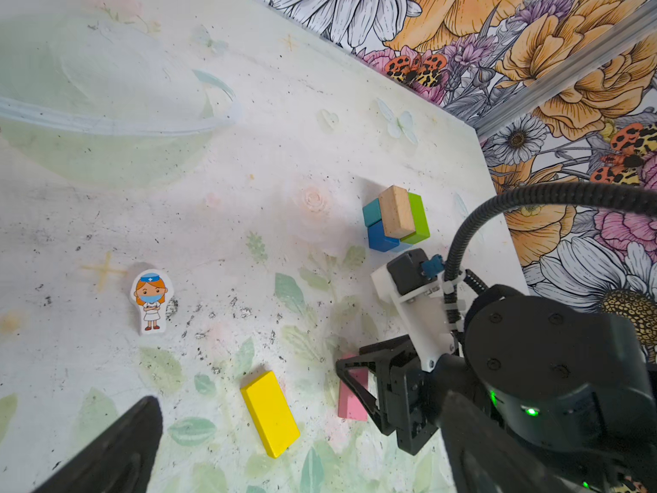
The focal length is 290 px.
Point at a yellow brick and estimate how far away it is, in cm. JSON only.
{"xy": [267, 403], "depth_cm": 25.8}
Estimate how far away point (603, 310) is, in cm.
59.9
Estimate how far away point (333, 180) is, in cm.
42.2
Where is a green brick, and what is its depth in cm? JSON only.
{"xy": [421, 224], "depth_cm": 39.9}
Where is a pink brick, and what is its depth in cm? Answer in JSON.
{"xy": [349, 407], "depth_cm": 29.9}
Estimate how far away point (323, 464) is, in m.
0.28
